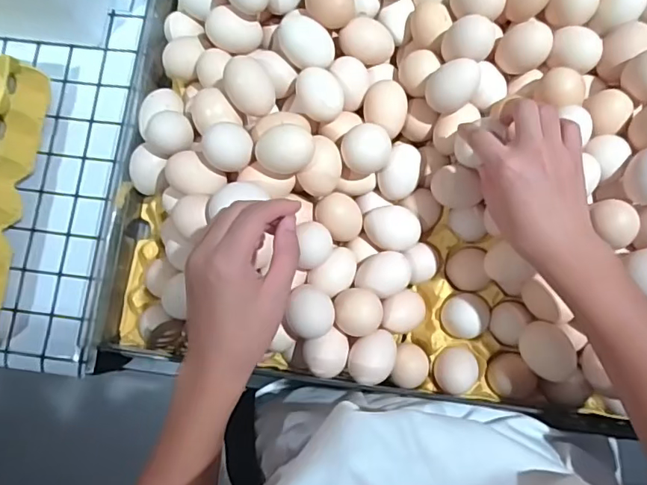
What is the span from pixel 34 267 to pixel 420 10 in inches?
18.55

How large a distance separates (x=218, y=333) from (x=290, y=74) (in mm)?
274

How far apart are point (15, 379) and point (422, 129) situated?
4.812 ft

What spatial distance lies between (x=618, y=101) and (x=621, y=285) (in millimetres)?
182

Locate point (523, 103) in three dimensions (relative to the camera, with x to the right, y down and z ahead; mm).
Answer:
(155, -108, 391)

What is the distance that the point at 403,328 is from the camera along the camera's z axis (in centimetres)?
47.5

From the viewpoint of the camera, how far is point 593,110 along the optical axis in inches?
17.85

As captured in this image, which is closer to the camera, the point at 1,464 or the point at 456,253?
the point at 456,253

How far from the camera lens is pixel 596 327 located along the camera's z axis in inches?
14.08

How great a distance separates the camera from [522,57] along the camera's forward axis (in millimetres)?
463

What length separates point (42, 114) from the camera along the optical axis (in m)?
0.54

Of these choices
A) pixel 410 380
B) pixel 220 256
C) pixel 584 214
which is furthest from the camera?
pixel 410 380

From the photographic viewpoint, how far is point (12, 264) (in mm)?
523

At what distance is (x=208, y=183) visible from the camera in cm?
45.7

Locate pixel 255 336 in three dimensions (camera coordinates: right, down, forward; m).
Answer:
(-0.044, 0.061, 0.324)

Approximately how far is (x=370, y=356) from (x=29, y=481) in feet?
5.39

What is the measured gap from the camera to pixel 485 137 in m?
0.40

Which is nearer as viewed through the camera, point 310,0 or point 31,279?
point 310,0

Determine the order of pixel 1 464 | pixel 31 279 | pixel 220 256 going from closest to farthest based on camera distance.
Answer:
pixel 220 256 → pixel 31 279 → pixel 1 464

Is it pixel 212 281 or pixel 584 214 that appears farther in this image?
pixel 584 214

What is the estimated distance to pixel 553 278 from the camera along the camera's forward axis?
373 mm

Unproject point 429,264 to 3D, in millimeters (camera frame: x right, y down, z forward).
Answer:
(103, 21, 490)

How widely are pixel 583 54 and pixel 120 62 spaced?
1.551 feet
